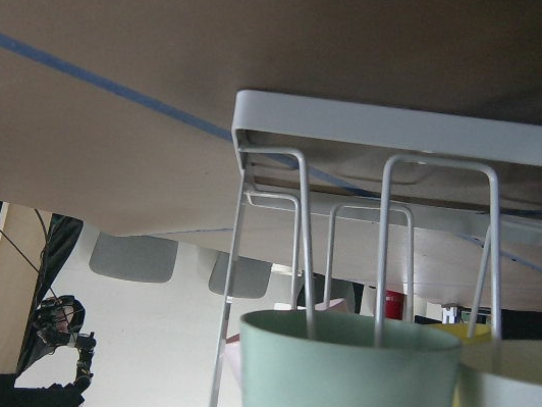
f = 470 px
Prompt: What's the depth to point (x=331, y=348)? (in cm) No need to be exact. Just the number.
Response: 14

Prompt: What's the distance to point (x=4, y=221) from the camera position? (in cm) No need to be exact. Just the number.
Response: 106

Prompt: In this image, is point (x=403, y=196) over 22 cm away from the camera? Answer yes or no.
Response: Yes.

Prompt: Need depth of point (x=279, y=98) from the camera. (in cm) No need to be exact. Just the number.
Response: 17

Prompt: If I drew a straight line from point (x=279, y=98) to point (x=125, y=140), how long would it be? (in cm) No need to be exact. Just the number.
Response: 12

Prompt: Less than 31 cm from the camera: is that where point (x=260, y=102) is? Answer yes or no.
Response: Yes.

